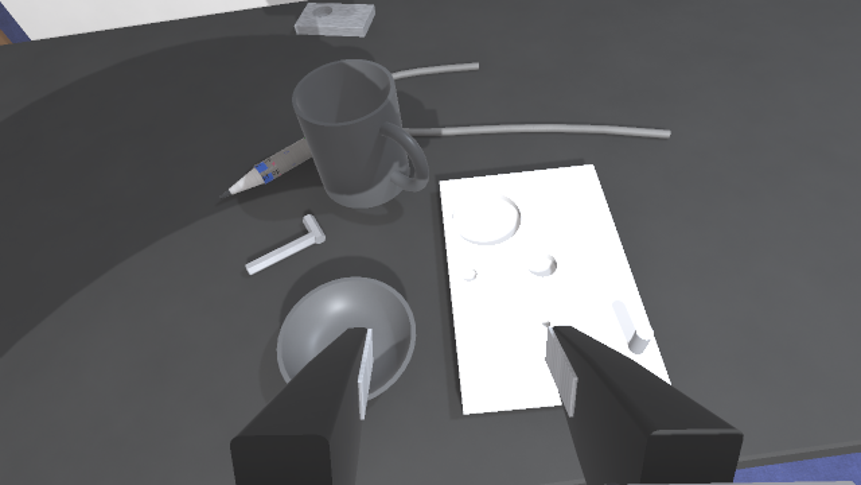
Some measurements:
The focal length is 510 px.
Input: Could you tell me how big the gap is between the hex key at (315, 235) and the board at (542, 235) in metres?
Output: about 0.090 metres
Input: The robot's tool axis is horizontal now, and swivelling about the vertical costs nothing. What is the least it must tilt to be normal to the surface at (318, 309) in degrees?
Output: about 37°
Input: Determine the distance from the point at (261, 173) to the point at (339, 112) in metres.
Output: about 0.081 metres
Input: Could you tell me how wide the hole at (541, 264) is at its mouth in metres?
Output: about 0.020 metres
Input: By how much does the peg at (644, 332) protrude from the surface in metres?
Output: about 0.020 metres
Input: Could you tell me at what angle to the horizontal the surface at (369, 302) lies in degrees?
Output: about 46°
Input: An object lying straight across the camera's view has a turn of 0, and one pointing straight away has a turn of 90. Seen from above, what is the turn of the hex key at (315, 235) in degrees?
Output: about 30°
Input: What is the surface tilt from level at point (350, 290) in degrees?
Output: about 59°
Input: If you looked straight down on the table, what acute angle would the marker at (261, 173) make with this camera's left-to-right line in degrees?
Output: about 39°
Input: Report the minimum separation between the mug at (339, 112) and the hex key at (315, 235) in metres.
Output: about 0.022 metres
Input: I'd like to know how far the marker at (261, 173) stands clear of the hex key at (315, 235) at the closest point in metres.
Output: about 0.056 metres
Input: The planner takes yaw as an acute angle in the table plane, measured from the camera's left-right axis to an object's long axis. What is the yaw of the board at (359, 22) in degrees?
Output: about 12°
